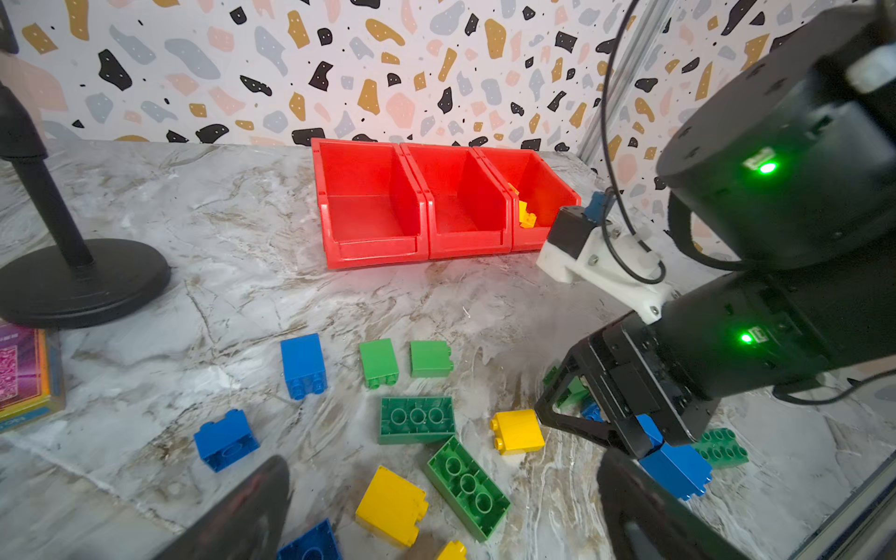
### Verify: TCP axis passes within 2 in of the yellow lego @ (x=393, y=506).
no

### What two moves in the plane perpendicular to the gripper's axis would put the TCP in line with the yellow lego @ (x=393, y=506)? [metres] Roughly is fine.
To center the yellow lego @ (x=393, y=506) on the tool axis, the gripper moves 0.03 m to the left and 0.13 m down.

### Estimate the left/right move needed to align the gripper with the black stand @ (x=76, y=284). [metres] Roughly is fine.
Seen from the wrist camera, the black stand @ (x=76, y=284) is offset from the fingertips by 0.31 m to the left.

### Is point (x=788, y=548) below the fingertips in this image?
Yes.

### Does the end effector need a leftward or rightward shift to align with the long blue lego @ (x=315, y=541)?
Compared with the jaws, the long blue lego @ (x=315, y=541) is off to the left.

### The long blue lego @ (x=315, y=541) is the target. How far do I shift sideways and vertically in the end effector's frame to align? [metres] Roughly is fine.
Aligning the claw with the long blue lego @ (x=315, y=541) in the gripper frame takes 0.08 m to the left and 0.14 m down.

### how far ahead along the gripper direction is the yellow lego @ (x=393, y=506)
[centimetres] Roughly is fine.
Measured along the approach axis, the fingertips are short of the yellow lego @ (x=393, y=506) by 7 cm.

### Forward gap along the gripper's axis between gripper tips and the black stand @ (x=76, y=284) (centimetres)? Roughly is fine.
The approach-axis offset between the TCP and the black stand @ (x=76, y=284) is 19 cm.

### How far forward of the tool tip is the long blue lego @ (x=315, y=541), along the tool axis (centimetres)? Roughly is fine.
To be level with the long blue lego @ (x=315, y=541), the gripper must still advance 6 cm.

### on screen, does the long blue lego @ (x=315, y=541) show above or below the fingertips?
The long blue lego @ (x=315, y=541) appears below the fingertips in the camera image.

